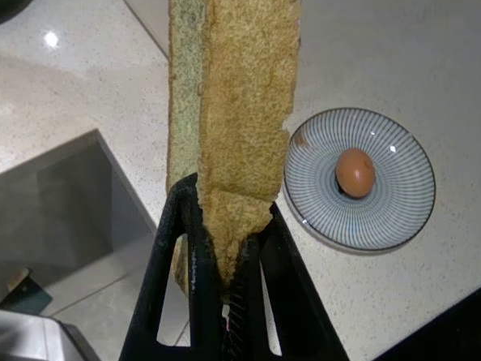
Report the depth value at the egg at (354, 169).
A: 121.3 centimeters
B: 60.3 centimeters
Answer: B: 60.3 centimeters
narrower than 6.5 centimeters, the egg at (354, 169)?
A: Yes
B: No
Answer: A: Yes
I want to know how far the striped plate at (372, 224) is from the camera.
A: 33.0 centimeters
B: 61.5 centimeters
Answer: B: 61.5 centimeters
